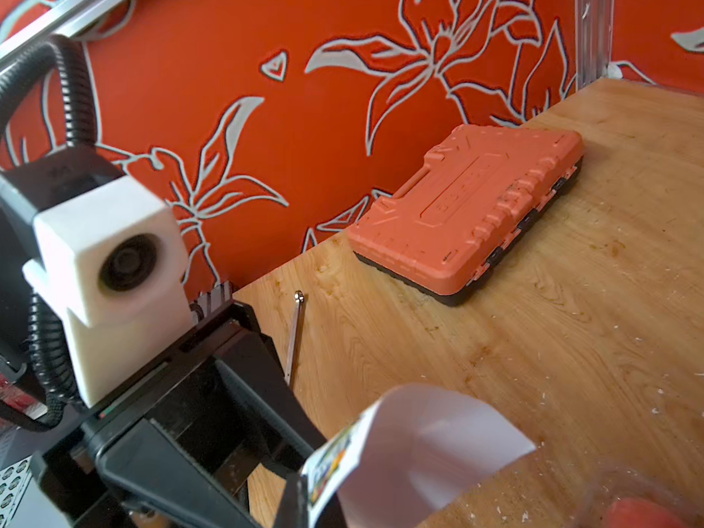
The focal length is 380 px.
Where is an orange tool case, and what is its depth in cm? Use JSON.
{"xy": [439, 233], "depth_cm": 45.9}
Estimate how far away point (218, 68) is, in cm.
53.7
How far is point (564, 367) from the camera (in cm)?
34.7
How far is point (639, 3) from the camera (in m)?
0.543
